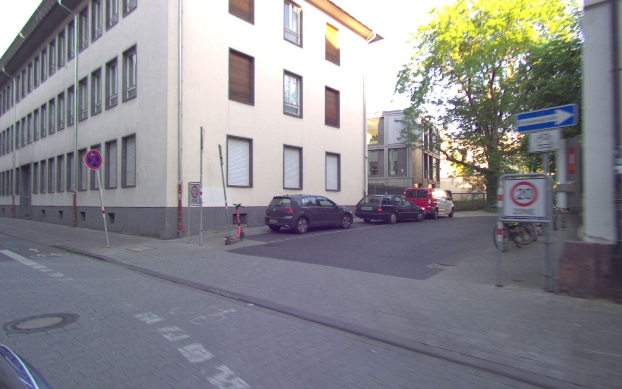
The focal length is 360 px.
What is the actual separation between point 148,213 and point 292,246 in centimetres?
599

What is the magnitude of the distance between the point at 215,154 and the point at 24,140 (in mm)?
22113

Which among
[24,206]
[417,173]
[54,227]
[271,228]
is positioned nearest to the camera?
[271,228]

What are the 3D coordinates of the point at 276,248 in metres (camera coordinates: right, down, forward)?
(-1.00, 1.52, 10.61)

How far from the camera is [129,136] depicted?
14540mm

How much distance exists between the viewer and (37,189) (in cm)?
2467

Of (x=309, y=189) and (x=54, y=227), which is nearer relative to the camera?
(x=309, y=189)

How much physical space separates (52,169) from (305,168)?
16.1 m

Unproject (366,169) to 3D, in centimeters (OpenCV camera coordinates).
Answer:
(348, -149, 2238)

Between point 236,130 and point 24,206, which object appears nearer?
point 236,130

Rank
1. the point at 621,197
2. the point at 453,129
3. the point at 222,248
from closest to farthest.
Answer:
1. the point at 621,197
2. the point at 222,248
3. the point at 453,129

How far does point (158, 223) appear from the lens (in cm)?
1280

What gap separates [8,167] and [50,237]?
66.4 ft

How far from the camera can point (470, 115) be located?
3358 centimetres

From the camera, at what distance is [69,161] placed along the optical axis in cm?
1988

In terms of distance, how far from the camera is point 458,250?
9.14 meters

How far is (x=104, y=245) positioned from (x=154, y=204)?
205cm

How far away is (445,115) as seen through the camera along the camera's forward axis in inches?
1212

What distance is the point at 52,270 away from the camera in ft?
26.3

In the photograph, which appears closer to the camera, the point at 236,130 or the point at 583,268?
the point at 583,268

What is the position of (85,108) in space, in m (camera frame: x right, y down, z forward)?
(-11.75, -4.34, 18.95)

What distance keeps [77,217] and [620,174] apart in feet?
69.9

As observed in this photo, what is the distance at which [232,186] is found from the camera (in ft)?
48.7
